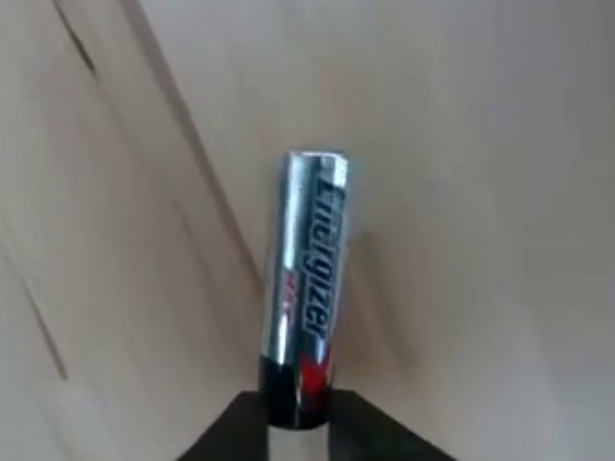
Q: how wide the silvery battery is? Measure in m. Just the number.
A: 0.011
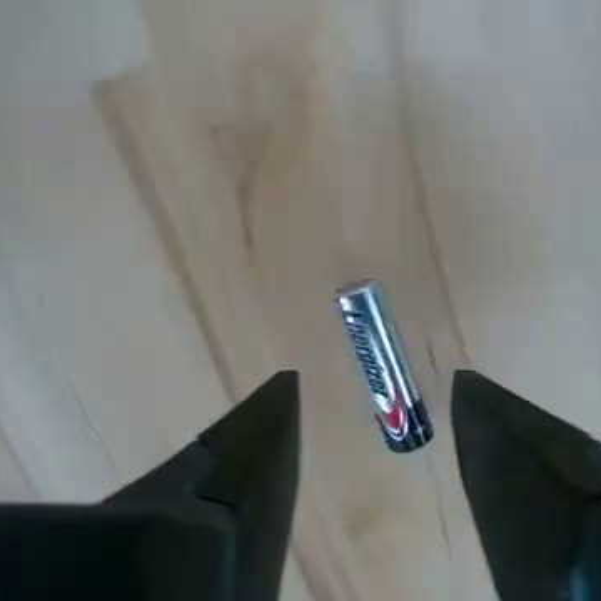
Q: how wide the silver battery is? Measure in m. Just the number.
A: 0.013
